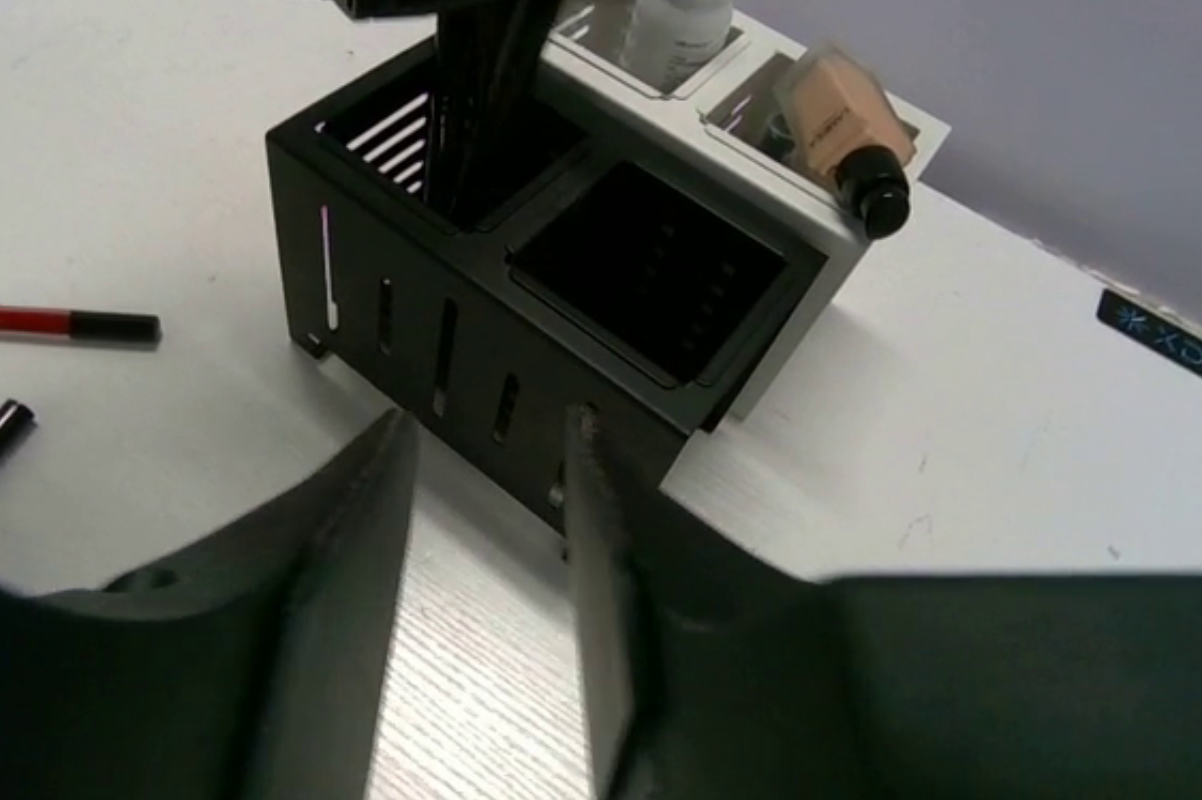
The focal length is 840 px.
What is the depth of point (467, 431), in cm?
35.0
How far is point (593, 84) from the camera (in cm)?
35.2
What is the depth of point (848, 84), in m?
0.339
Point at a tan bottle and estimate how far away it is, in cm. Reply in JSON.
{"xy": [854, 144], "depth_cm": 32.2}
